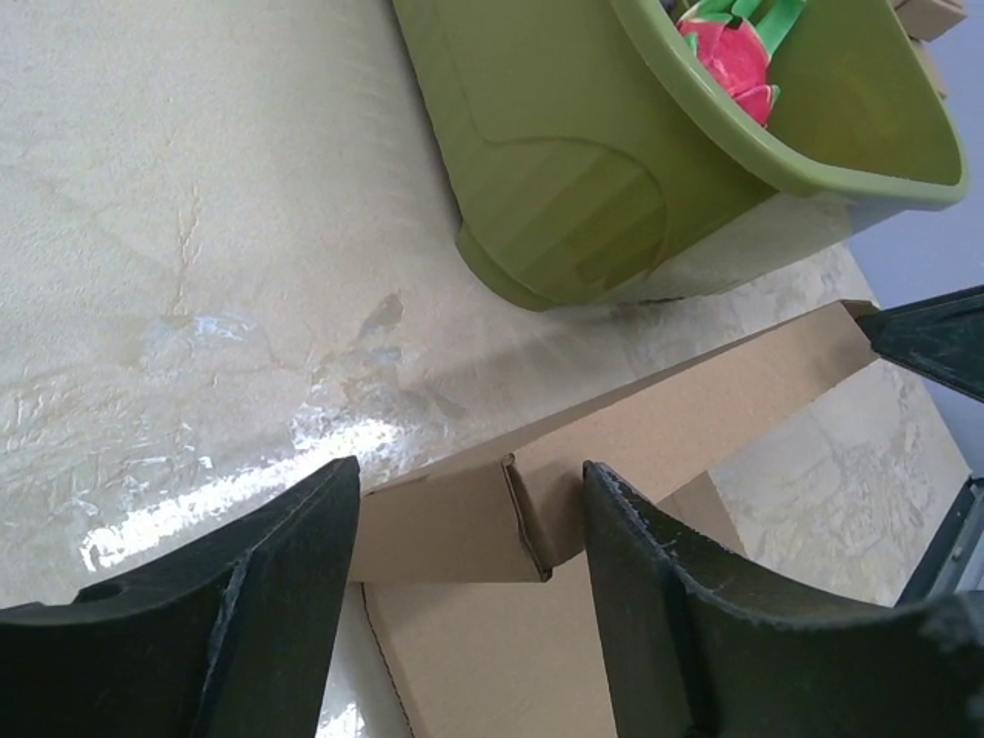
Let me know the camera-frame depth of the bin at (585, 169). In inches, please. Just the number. 10
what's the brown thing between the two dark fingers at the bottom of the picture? a cardboard box
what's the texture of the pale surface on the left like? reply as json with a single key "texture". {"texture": "shiny and wrinkled"}
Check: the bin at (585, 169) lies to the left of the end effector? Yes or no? no
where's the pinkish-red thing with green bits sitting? it's inside the green plastic tub.
